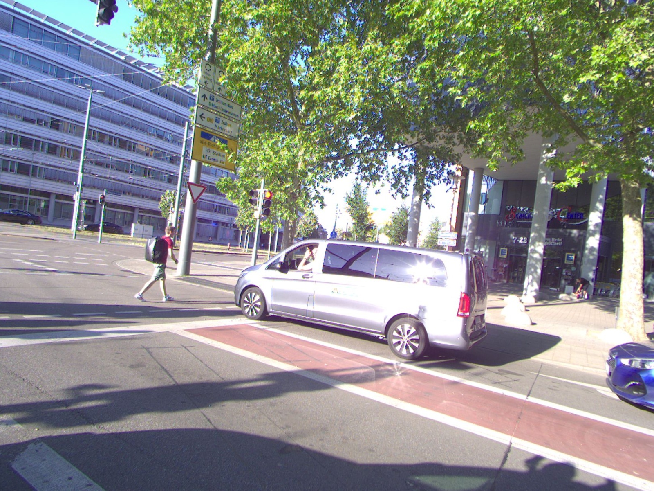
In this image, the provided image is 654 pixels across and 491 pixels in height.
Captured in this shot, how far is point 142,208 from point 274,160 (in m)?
58.3

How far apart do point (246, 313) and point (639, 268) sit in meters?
11.0

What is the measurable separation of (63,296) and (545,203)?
23521mm

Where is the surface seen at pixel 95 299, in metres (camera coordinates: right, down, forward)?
(-4.89, 1.10, 8.50)

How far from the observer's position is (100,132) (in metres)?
58.8

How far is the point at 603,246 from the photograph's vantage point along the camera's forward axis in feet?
107

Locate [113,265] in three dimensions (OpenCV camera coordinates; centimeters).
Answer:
(-876, 80, 1655)

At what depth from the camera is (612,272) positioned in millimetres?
33524

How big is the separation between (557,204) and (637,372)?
3526 cm

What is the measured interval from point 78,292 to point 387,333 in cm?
701

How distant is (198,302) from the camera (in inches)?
394

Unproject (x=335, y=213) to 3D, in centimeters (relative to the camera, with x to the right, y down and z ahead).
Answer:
(112, -405, 5430)

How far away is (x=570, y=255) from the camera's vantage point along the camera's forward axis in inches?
1217

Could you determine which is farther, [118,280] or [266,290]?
[118,280]

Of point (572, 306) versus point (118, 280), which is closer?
point (118, 280)

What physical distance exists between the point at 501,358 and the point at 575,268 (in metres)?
27.5

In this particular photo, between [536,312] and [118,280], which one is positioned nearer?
[118,280]

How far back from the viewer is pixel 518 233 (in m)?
34.4

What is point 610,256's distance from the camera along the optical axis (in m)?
33.6

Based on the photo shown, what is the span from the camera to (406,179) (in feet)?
71.9

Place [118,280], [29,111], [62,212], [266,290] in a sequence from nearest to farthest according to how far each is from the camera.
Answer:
[266,290] → [118,280] → [29,111] → [62,212]

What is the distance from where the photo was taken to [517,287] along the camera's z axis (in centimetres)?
3143

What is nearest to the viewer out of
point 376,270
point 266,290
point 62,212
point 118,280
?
point 376,270
